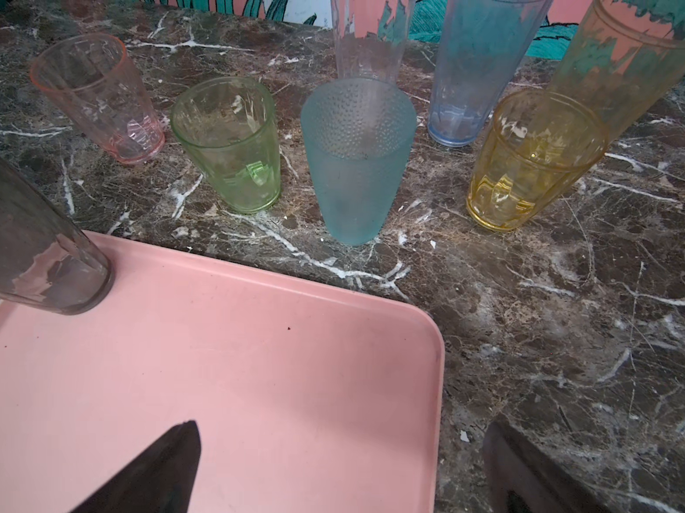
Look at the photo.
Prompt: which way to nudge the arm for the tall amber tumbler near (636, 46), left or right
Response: Looks like right.

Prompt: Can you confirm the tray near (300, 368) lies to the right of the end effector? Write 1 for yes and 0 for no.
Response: 0

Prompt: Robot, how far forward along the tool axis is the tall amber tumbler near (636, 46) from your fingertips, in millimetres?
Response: That'd be 179 millimetres.

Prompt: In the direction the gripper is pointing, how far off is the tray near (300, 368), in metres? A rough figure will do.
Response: About 0.12 metres along the axis.

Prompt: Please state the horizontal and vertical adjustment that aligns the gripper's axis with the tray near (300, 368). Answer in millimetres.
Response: The gripper should go 29 millimetres to the left and 87 millimetres down.

